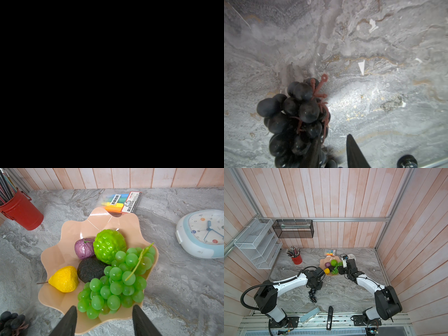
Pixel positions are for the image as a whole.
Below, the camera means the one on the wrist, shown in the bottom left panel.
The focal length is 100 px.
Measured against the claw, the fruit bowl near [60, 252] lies left.
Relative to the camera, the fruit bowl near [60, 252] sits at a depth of 267 mm.
